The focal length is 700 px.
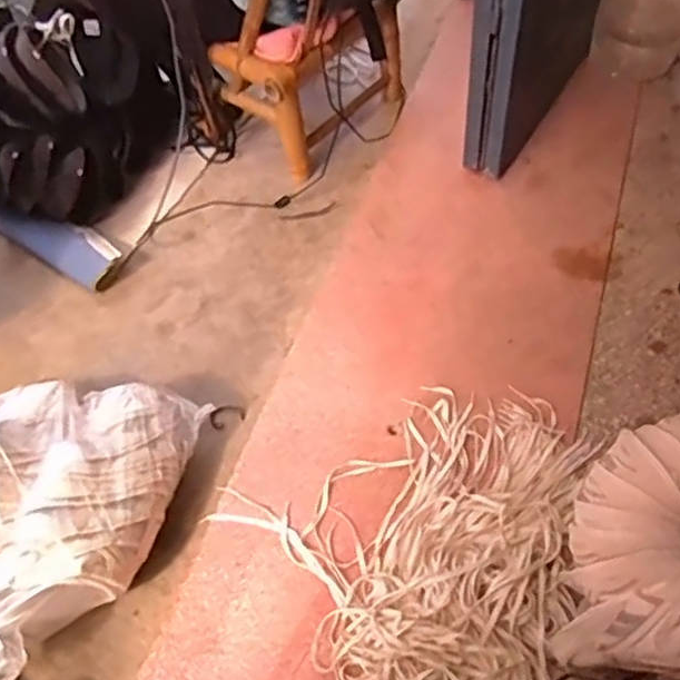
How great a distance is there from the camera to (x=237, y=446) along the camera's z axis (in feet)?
3.645

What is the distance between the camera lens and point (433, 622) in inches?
34.34

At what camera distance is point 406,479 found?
1.039 m

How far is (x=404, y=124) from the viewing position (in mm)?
1530

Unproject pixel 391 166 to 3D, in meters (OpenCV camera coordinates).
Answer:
(0.109, -0.357, 1.478)

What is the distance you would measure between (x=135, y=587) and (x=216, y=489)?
0.178 metres

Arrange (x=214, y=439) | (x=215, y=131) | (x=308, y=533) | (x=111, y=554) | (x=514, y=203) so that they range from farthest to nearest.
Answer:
1. (x=215, y=131)
2. (x=514, y=203)
3. (x=214, y=439)
4. (x=308, y=533)
5. (x=111, y=554)

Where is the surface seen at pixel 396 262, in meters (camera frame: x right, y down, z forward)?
(0.106, -0.140, 1.294)

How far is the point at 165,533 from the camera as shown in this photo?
1033 millimetres

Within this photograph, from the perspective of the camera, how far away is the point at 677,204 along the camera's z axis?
134.9 cm

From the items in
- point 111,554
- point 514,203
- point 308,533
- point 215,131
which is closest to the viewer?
point 111,554

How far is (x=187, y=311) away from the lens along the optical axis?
4.315ft

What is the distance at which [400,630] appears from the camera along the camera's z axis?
0.863 metres

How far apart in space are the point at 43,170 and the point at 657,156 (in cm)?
122.3

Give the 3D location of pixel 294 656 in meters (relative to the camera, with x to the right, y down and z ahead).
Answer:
(-0.061, 0.425, 0.911)

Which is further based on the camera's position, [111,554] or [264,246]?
[264,246]

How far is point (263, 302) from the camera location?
129.5 cm

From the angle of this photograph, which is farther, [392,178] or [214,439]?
[392,178]

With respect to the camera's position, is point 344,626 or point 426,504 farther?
point 426,504

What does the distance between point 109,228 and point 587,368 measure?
0.986m

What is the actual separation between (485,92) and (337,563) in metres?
0.862

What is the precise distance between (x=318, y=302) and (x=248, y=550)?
466 mm

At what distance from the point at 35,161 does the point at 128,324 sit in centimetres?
37.6
